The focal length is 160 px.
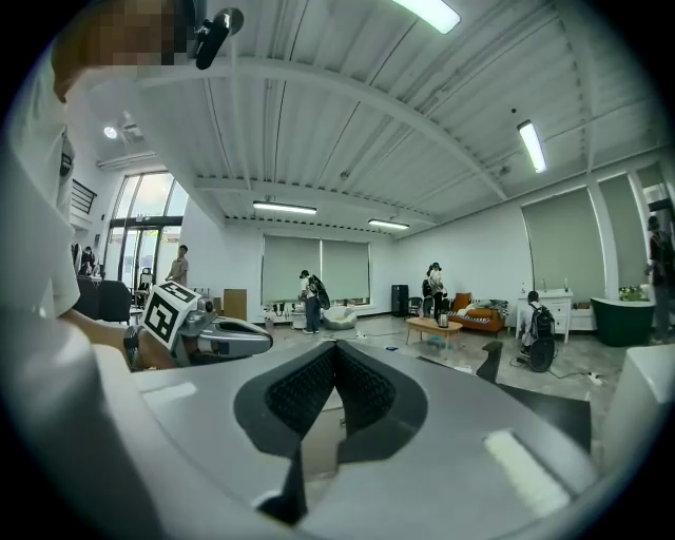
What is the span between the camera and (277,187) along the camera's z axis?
2.59 meters

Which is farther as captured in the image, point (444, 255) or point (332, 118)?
point (444, 255)

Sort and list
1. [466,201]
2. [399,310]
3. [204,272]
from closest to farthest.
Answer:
[466,201], [204,272], [399,310]

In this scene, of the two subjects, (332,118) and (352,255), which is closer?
(332,118)

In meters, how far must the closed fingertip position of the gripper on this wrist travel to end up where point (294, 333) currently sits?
3.93

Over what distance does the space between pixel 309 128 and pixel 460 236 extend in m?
4.19

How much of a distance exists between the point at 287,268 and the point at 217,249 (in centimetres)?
206.5

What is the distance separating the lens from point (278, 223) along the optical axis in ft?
14.57

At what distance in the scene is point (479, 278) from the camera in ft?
10.08

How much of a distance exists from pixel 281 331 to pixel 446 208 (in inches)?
204.31

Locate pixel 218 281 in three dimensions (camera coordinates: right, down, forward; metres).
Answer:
(-3.219, 0.449, 3.745)

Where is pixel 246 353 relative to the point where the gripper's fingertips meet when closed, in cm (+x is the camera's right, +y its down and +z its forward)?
(-12.2, 7.4, 8.5)

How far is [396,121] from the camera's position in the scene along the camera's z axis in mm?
1408

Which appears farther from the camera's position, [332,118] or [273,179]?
[273,179]

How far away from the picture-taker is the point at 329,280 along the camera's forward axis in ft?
16.38

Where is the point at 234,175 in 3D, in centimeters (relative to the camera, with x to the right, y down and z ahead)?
(-174.0, -150.8, 222.5)

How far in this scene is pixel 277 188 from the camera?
2.59m

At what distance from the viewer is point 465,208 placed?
3.20 m

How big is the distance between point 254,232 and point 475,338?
5.92 meters

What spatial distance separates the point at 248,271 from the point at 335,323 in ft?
9.07

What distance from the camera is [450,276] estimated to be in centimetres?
379.0

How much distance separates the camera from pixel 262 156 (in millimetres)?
1911

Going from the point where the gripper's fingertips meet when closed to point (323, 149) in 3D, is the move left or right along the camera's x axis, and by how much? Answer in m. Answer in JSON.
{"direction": "left", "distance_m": 0.186}

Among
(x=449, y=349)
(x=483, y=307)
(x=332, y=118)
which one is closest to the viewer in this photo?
(x=332, y=118)

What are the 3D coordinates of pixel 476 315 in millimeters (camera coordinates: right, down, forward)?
(2810, 1041, 2554)

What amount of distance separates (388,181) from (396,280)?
13.124ft

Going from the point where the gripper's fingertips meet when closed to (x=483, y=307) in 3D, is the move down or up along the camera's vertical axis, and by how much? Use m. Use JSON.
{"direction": "down", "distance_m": 0.834}
